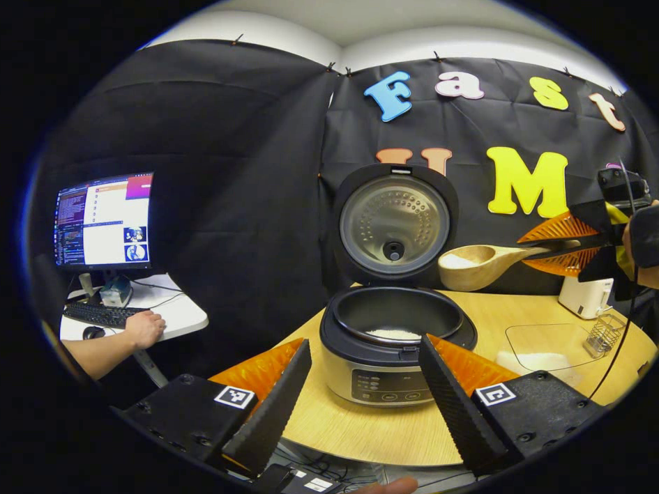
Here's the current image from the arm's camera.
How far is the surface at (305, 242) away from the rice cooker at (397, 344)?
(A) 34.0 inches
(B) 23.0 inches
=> (A)
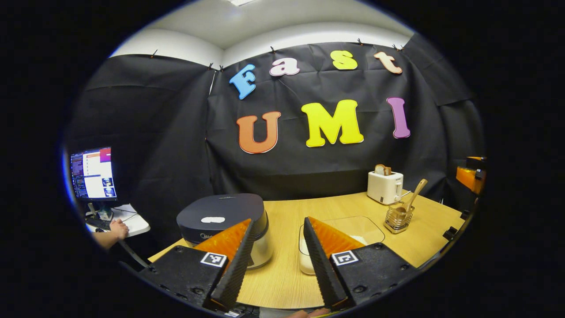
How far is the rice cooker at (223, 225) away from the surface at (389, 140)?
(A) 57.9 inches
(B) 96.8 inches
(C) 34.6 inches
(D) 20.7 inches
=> (C)
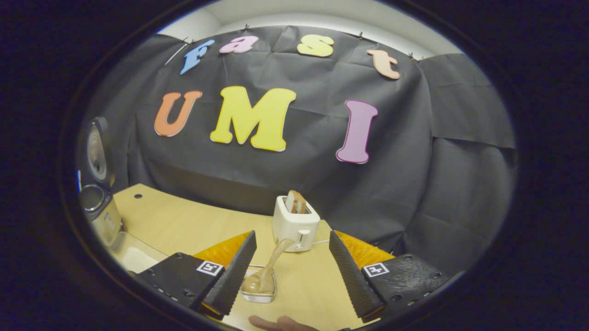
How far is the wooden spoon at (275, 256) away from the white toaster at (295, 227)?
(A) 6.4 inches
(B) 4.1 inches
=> (A)
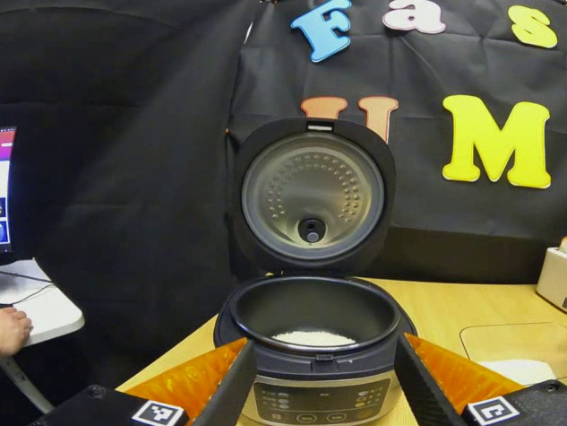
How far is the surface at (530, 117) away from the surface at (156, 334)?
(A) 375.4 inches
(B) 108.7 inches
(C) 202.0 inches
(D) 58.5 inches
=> (D)
